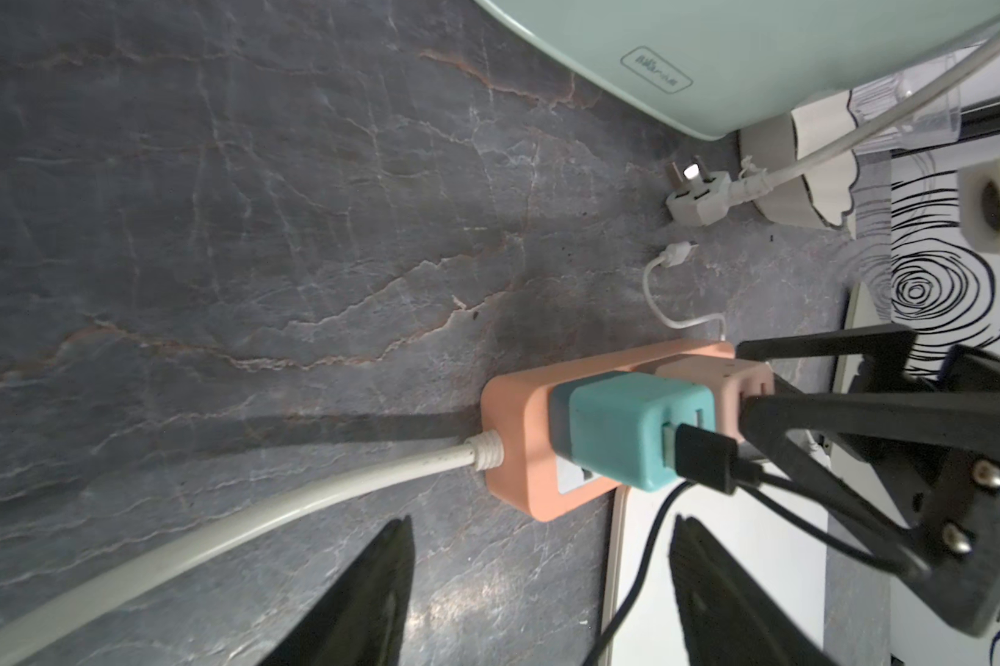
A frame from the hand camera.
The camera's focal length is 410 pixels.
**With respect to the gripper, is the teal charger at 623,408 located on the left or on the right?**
right

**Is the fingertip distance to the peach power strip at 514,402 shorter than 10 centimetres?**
yes

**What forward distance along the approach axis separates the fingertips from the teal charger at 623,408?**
38 millimetres

